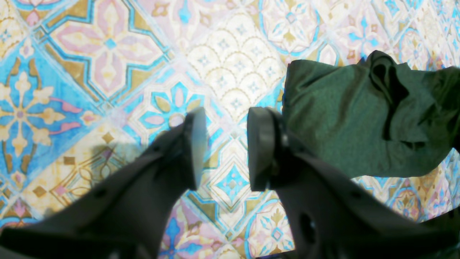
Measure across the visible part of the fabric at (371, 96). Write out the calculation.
Actual size ~ 17.4 cm
Edges: (371, 53), (371, 175)
Apparent size = 175 - 53 = 122 px
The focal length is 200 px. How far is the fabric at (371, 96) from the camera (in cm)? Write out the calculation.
Depth = focal length * actual size / apparent size = 200 * 17.4 / 122 = 28.5 cm
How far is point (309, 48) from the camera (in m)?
0.244
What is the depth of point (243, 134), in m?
0.219
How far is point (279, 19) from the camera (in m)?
0.229
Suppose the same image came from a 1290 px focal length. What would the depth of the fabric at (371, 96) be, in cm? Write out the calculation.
Depth = focal length * actual size / apparent size = 1290 * 17.4 / 122 = 184.0 cm
